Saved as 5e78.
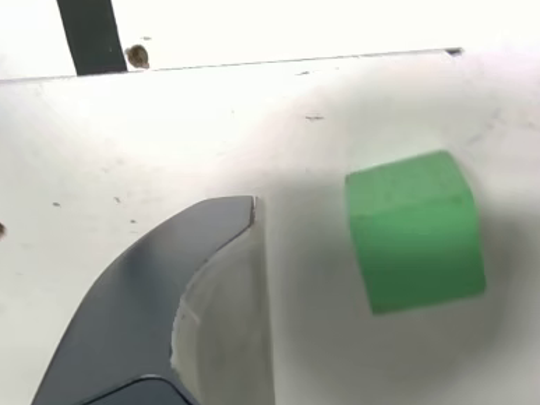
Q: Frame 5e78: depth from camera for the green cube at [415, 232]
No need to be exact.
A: ~180 mm
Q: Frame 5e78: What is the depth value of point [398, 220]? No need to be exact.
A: ~180 mm
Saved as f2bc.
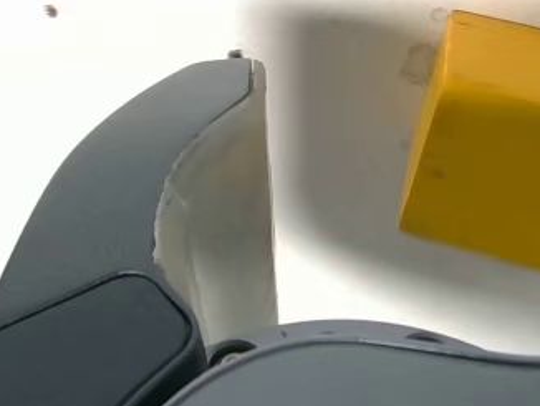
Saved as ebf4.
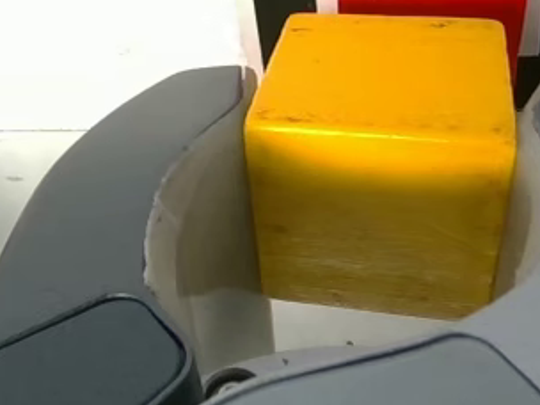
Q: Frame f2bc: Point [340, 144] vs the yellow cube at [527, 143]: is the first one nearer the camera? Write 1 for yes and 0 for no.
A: 0
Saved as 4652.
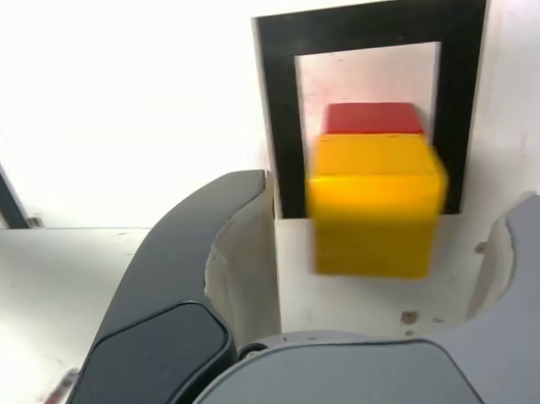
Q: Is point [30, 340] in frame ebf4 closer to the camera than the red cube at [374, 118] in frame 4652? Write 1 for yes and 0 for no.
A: 1
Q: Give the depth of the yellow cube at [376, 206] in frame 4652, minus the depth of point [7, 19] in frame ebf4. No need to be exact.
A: -89 mm
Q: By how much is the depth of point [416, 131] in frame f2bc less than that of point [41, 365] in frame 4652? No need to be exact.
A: 168 mm
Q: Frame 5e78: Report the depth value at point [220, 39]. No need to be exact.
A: ~198 mm
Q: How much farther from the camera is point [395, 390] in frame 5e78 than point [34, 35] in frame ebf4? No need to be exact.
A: 38 mm
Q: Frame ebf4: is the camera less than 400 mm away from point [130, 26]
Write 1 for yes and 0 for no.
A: 1
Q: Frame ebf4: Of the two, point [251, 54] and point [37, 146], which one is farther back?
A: Point [37, 146]
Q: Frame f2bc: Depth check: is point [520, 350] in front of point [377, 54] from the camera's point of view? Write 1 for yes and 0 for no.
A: 0
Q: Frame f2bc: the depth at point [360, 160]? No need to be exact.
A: ~192 mm
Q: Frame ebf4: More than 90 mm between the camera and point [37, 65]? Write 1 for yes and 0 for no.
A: 1
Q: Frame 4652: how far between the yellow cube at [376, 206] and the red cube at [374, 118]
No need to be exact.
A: ~59 mm
